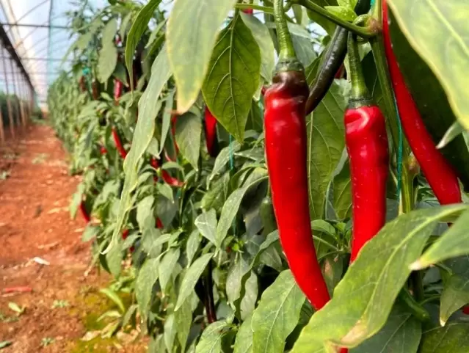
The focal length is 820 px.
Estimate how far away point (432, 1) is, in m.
0.382
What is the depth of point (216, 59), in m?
0.582
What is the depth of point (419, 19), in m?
0.374
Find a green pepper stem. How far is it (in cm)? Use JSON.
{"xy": [356, 72], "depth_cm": 48.7}
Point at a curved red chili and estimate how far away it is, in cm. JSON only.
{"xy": [366, 157], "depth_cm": 47.4}
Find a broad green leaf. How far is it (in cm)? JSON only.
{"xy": [142, 136], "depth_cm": 49.8}
